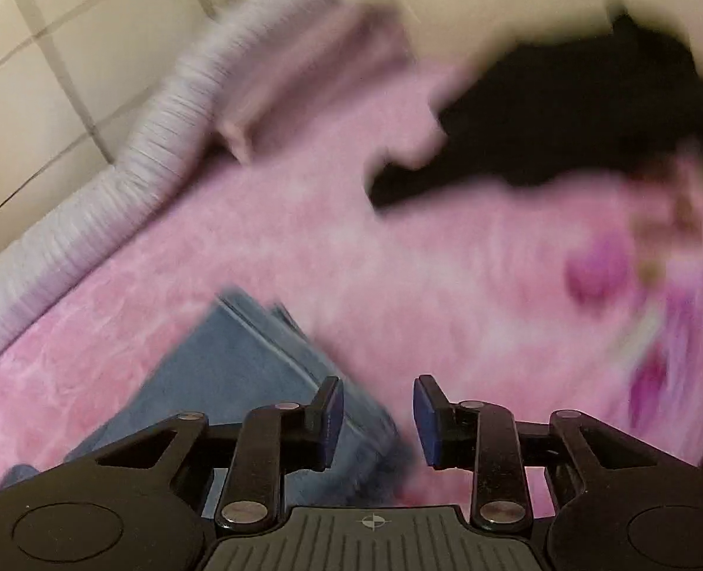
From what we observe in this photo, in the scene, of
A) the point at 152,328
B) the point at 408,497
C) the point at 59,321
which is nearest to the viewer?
the point at 408,497

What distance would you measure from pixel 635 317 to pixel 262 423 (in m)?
0.226

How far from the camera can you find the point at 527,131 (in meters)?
0.346

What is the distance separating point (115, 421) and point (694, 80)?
53.4 cm

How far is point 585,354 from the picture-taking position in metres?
0.221

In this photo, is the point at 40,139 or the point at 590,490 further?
the point at 40,139

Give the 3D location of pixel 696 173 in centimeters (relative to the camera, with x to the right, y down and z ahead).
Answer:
(26.9, -8.8, 26.0)

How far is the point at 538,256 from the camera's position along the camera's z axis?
28.8cm

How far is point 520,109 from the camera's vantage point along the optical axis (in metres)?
0.361

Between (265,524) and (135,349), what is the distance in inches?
19.28

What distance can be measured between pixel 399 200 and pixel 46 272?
0.715 meters

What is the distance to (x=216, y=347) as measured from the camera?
0.278 metres

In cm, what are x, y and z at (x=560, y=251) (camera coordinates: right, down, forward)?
(14.4, -2.3, 28.0)

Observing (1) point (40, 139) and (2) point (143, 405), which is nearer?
(2) point (143, 405)

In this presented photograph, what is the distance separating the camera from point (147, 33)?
175.3cm

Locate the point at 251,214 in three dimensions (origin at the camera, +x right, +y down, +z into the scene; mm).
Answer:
(-145, -102, 625)

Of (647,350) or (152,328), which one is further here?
(152,328)

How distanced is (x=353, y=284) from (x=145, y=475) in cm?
30.9

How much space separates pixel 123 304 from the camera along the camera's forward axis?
23.76 inches

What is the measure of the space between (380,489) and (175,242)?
1.937ft

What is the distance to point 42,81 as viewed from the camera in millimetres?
1554

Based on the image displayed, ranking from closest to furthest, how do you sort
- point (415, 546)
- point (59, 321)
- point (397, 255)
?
point (415, 546), point (397, 255), point (59, 321)

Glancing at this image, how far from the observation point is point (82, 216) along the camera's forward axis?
78.1 cm
